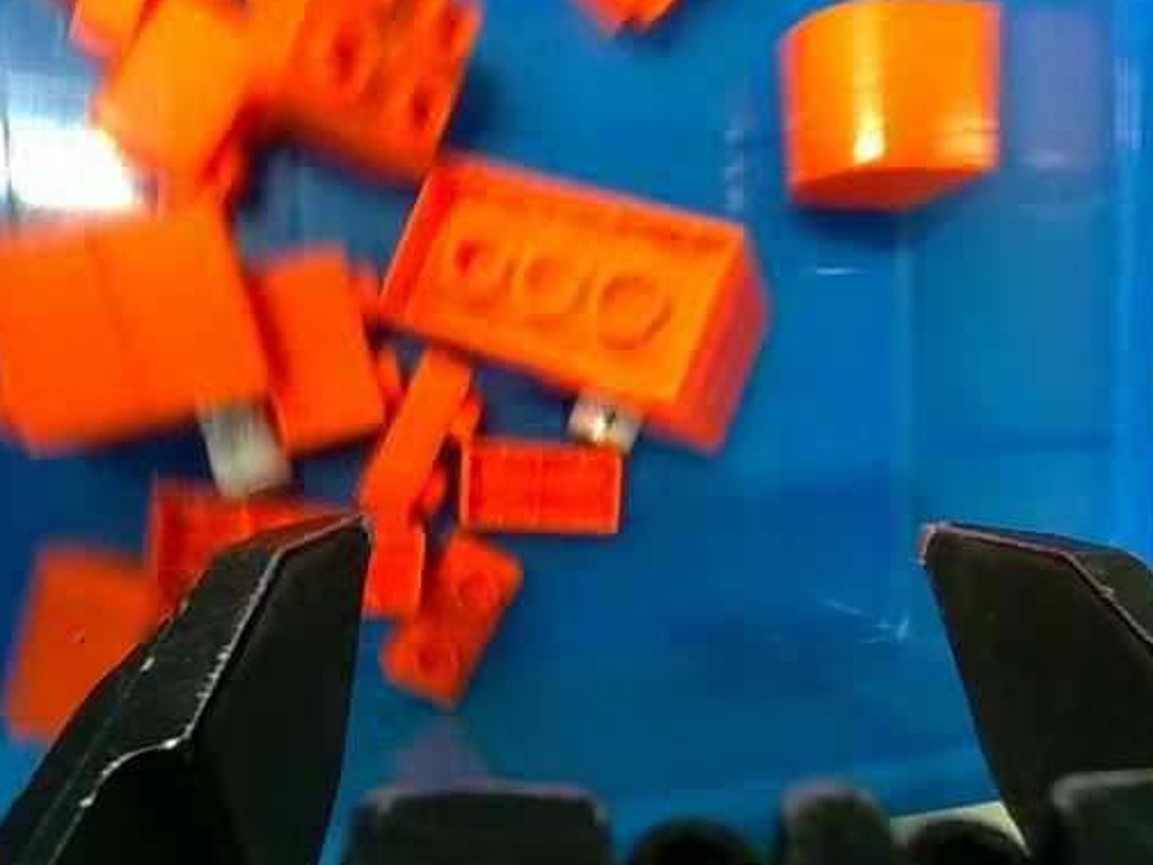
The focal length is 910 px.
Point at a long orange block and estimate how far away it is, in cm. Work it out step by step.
Pixel: (431, 657)
Edge pixels: (413, 690), (489, 547)
Size in the image = √((489 − 413)² + (690 − 547)²) = 162 px
Real size ≈ 2.9 cm
Depth = focal length × real size / size in the image = 910 × 2.9 / 162 = 16.3 cm
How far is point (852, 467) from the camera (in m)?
0.193
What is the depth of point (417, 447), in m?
0.157
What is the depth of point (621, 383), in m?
0.150
